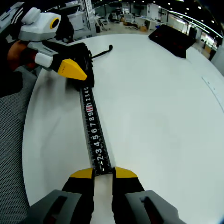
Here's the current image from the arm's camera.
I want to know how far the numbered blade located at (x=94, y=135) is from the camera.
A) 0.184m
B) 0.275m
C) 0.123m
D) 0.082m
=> C
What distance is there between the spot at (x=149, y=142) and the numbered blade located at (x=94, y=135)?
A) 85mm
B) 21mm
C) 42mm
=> A
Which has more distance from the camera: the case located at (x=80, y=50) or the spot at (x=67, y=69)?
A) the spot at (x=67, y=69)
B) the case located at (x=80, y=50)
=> B
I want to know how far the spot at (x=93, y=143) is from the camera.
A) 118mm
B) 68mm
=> A
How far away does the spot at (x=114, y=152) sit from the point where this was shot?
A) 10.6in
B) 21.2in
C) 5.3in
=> C
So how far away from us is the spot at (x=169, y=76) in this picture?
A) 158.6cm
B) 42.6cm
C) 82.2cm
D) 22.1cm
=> D
